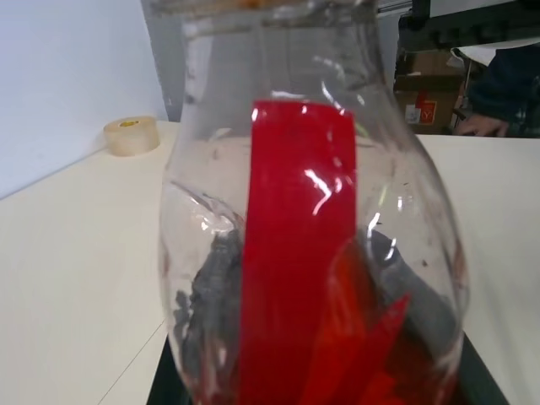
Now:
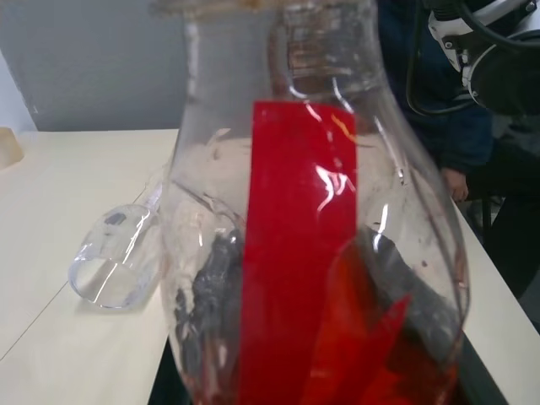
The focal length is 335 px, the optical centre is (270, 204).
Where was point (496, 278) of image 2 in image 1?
out of view
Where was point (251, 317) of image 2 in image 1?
on the gripper
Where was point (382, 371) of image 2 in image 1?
on the gripper
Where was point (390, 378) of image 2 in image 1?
on the gripper
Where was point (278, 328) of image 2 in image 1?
on the gripper
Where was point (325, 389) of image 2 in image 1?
on the gripper
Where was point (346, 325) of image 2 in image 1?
on the gripper
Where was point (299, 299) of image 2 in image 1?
on the gripper
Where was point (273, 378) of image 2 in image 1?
on the gripper
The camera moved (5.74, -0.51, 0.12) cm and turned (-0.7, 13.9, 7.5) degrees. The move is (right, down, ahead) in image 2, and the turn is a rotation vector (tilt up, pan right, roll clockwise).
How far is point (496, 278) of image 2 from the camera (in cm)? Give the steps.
In image 1: out of view, so can't triangulate
Depth by eye ~ 31.9 cm
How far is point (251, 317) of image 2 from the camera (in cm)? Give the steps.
In image 1: it moves with the camera, so can't triangulate
Depth by eye ~ 7.2 cm
